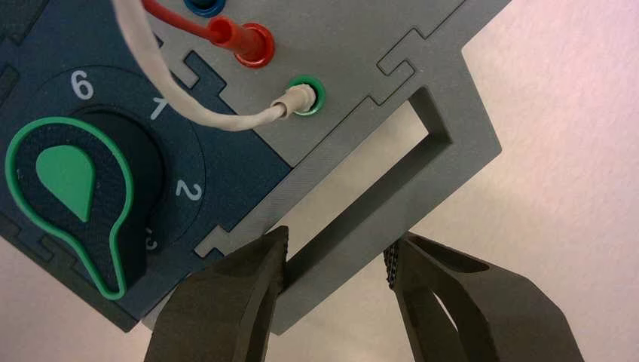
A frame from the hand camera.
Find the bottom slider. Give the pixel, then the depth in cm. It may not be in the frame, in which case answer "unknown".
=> unknown
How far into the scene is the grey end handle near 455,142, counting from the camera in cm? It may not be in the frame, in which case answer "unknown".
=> The depth of the grey end handle near 455,142 is 10.2 centimetres.
